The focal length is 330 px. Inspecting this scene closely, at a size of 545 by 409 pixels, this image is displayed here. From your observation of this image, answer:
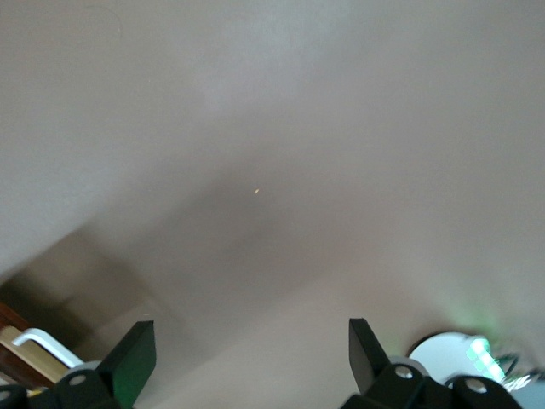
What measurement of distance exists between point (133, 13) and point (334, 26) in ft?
0.91

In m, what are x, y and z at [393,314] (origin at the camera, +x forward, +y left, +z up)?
(0.643, -0.234, -0.214)

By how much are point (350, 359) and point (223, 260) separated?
453 millimetres

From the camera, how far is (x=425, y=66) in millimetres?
487

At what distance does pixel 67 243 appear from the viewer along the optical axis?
0.56 metres

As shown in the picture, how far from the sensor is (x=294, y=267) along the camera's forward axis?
59.6 cm

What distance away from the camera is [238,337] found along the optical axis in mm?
645

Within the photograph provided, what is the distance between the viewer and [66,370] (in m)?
0.47

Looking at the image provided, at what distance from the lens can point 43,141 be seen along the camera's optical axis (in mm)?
499

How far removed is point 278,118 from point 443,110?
25.8 cm

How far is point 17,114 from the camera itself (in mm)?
484

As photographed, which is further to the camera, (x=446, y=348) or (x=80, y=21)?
(x=446, y=348)

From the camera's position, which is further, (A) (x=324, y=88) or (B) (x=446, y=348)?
(B) (x=446, y=348)

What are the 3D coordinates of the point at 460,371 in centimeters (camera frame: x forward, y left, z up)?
(59.0, -33.6, -29.9)

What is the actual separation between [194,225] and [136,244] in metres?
0.11

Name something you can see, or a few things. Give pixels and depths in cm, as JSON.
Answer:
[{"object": "handle", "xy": [54, 346], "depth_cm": 45.1}]

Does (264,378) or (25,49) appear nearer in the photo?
(25,49)

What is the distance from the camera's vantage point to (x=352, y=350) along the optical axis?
0.461 ft
